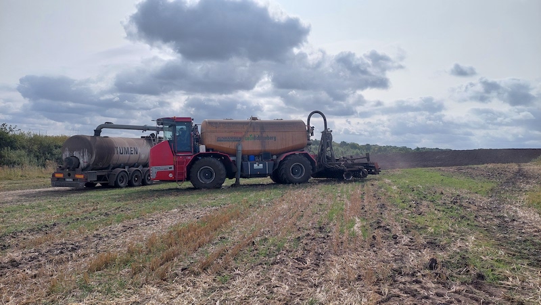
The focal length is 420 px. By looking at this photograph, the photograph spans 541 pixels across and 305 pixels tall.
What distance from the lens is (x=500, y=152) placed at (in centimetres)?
4391

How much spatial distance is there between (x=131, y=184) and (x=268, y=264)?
17699mm

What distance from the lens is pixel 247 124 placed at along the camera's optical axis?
1978 cm

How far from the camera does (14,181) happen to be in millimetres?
26234

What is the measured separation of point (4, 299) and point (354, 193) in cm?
1214

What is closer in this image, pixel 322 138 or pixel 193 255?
pixel 193 255

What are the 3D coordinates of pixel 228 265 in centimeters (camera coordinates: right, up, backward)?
(-64, -174, -650)

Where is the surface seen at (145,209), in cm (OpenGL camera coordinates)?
(-362, -167, -1224)

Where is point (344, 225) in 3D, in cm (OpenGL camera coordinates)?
(163, -161, -931)

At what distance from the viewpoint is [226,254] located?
6949 mm

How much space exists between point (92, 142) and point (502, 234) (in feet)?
58.8

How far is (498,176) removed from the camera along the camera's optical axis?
78.2 feet

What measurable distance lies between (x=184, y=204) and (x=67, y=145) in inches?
410

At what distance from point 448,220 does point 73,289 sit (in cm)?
785

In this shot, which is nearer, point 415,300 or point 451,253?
point 415,300

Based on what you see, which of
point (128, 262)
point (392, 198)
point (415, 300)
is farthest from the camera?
point (392, 198)

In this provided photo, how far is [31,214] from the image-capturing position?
38.9 ft

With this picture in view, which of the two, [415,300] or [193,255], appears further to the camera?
[193,255]

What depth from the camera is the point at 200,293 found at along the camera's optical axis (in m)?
5.40

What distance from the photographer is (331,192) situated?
16.0 meters

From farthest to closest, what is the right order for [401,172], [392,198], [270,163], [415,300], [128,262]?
[401,172] → [270,163] → [392,198] → [128,262] → [415,300]

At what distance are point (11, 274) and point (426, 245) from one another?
680cm

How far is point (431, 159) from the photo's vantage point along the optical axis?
145ft
